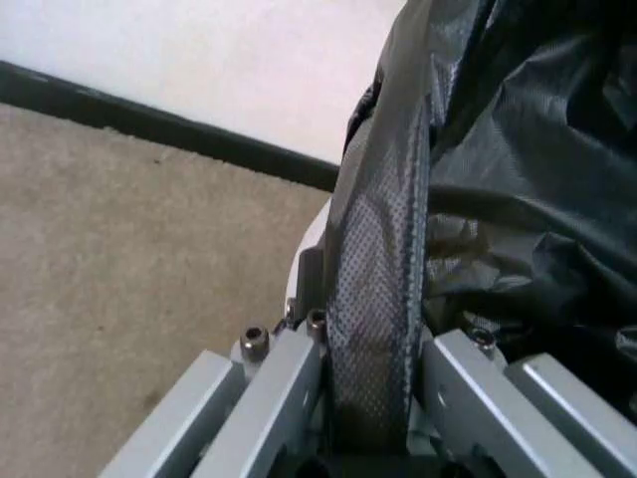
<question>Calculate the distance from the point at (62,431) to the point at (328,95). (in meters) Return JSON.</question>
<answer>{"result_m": 0.468}</answer>
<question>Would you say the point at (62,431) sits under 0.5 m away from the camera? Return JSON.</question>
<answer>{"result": true}</answer>
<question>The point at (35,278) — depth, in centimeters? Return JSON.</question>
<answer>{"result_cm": 37.7}</answer>
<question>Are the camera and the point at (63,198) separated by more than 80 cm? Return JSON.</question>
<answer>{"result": false}</answer>
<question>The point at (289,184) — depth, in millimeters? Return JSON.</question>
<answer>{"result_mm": 617}</answer>
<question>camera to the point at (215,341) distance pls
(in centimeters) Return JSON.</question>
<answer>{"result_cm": 43.7}</answer>
